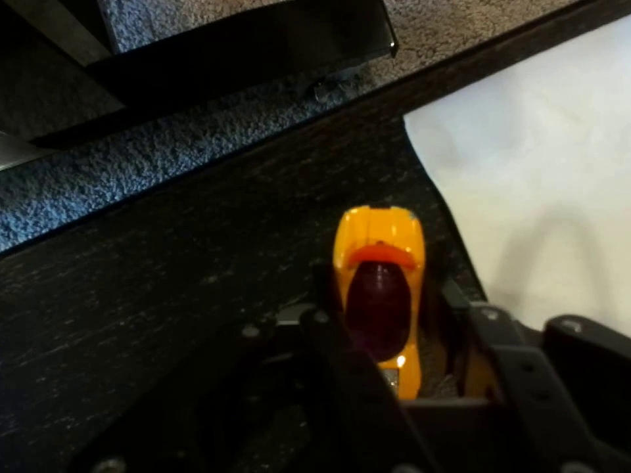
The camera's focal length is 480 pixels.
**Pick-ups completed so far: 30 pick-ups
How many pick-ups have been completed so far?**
30 pick-ups have been completed so far.

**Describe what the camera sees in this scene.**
A toy car sits on a dark surface, with black gripper parts around it in the foreground. A plain white sheet lies to the right, and carpet and a black piece of furniture or equipment are visible beyond the surface's edge.

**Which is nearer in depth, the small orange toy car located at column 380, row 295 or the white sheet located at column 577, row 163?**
the small orange toy car

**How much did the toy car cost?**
The photo can't tell us what the toy car cost.

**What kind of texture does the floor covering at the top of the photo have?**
It has a rough, speckled, carpet-like texture.

